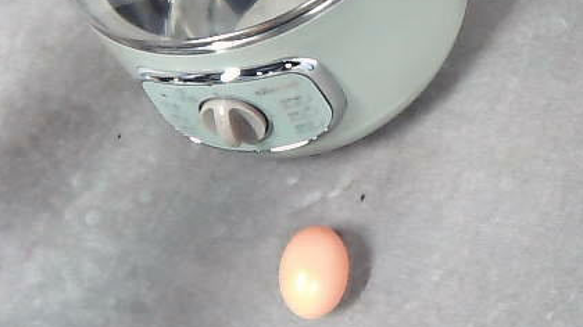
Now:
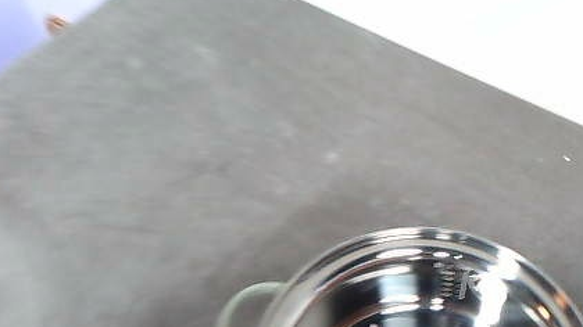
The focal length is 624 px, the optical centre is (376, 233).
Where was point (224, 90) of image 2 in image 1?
out of view
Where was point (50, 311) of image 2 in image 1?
out of view
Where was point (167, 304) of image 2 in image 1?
[35, 32]
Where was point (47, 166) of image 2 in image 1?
out of view
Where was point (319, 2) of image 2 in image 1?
out of view
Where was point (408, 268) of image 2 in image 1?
out of view
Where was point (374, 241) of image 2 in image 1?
out of view
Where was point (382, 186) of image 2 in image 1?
out of view
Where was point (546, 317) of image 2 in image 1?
out of view
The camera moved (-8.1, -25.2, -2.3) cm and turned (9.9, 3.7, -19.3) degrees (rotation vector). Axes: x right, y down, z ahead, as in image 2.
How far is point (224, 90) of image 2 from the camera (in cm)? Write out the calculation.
In image 1: out of view, so can't triangulate
Depth by eye ≈ 76.8 cm
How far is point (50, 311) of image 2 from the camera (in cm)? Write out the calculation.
In image 1: out of view, so can't triangulate
Depth by eye ≈ 60.4 cm
